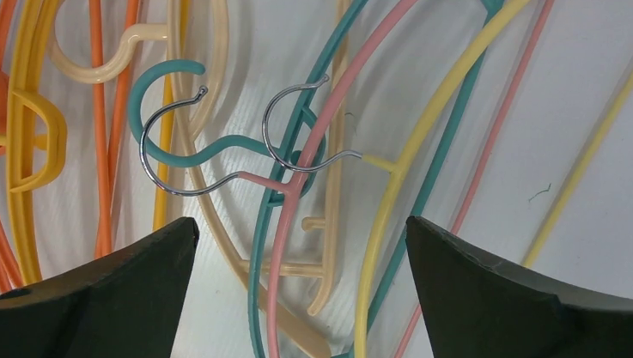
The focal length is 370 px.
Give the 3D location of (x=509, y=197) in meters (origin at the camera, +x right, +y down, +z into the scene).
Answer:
(0.127, 0.012, 0.248)

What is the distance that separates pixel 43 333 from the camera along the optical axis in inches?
2.41

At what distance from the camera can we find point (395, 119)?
0.25 m

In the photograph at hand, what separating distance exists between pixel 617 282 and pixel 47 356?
0.31 meters

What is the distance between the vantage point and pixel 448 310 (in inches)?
4.24

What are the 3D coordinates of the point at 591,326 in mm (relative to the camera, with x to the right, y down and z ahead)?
(40, 22, 55)

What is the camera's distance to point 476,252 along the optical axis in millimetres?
105

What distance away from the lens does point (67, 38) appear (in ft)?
0.85

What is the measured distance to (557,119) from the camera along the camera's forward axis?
239mm

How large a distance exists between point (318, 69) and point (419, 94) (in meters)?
0.07

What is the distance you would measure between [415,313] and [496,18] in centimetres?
19.2

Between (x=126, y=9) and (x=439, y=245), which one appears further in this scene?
(x=126, y=9)

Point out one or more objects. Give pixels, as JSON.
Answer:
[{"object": "teal hanger", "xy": [173, 64]}, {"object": "pale yellow hanger", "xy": [362, 318]}]

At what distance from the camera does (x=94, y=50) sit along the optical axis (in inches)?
9.46

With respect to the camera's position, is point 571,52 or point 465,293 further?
point 571,52

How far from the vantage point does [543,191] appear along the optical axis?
24.5cm

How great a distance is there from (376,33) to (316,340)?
20.9cm

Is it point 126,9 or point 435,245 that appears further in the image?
point 126,9
